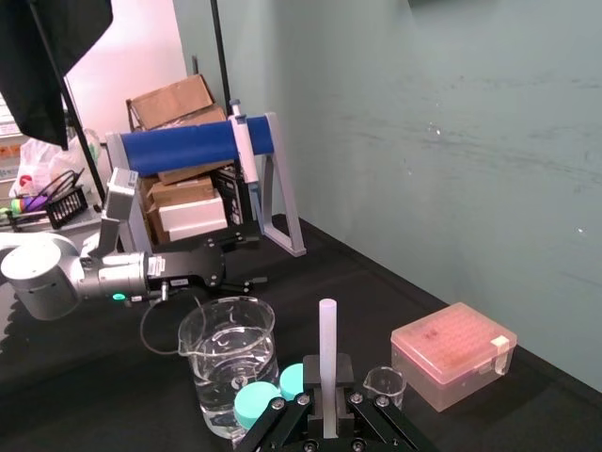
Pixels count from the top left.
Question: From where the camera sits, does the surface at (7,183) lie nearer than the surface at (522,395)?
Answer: No.

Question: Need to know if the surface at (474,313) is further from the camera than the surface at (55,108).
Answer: No.

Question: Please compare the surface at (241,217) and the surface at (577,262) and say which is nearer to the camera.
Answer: surface at (577,262)

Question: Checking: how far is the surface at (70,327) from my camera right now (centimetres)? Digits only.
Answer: 57.7

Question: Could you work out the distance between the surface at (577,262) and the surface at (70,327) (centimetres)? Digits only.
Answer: 85.9

